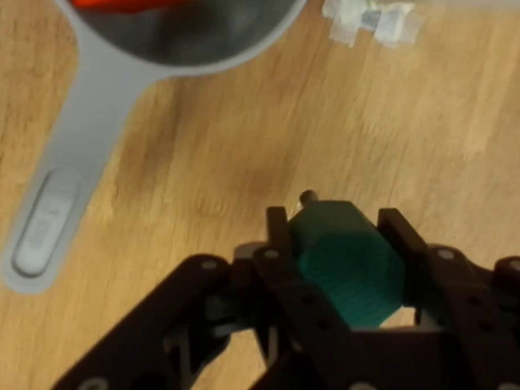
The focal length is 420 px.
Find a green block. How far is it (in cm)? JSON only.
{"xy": [349, 264], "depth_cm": 13.3}
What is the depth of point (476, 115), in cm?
21.4
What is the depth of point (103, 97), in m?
0.127
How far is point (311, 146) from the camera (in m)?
0.204
